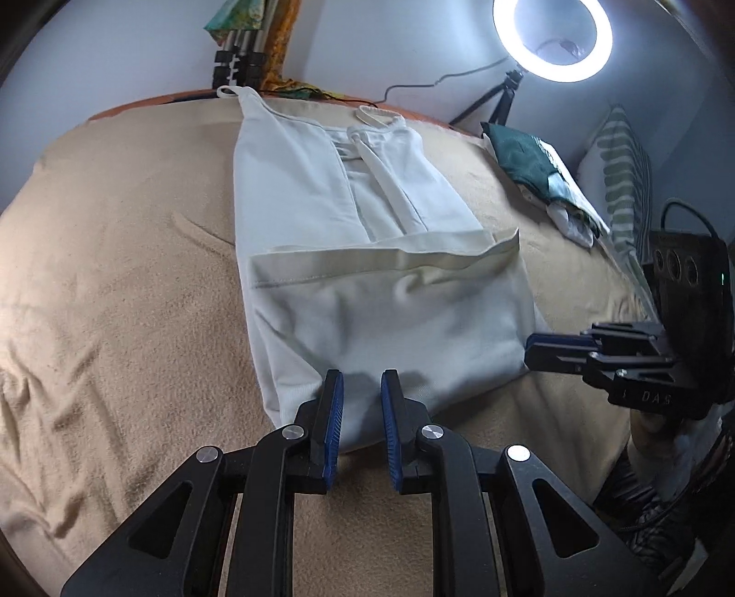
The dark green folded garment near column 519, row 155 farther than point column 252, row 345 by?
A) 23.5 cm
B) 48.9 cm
A)

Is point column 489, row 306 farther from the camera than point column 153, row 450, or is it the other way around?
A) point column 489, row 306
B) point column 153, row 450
A)

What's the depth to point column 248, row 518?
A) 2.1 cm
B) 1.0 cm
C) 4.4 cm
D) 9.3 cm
C)

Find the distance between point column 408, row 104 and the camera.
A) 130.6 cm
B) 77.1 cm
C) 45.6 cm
C)

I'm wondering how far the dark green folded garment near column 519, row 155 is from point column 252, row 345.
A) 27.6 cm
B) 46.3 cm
B)

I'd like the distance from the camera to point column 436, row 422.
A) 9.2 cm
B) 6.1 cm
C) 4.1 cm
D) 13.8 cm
D)

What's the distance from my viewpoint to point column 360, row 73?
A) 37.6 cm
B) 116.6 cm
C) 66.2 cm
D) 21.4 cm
A)

